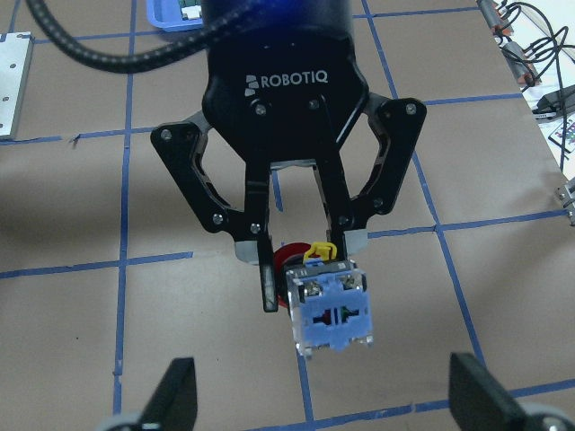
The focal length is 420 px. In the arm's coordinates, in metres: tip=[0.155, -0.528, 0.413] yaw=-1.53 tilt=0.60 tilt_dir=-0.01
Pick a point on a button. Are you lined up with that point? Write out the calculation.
Button: pixel (334, 312)
Going straight down, the gripper lands at: (292, 421)
Offset right in the picture ≈ 0.008 m
Offset up in the picture ≈ 0.024 m
Picture right, in the arm's axes = (cos(yaw), sin(yaw)) = (cos(-1.53), sin(-1.53)) = (0.041, -0.999)
Picture up, in the arm's axes = (-sin(yaw), cos(yaw)) = (0.999, 0.041)
Move = offset right · picture right + offset up · picture up = 0.008 · (0.041, -0.999) + 0.024 · (0.999, 0.041) = (0.024, -0.007) m
Target = tip + move = (0.155, -0.528) + (0.024, -0.007) = (0.179, -0.535) m
Length of the move = √(0.024² + (-0.007)²) = 0.025 m
Lined up (within 0.02 m)? 0.025 ≥ 0.02, so no
